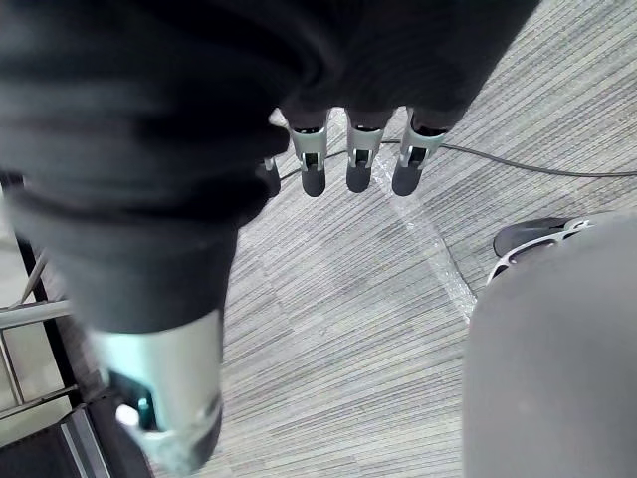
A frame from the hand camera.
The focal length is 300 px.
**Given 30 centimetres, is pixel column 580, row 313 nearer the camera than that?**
yes

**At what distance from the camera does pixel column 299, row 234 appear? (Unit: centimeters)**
about 71.6 centimetres

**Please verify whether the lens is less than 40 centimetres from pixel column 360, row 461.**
no

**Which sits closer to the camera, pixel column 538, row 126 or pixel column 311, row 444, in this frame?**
pixel column 538, row 126

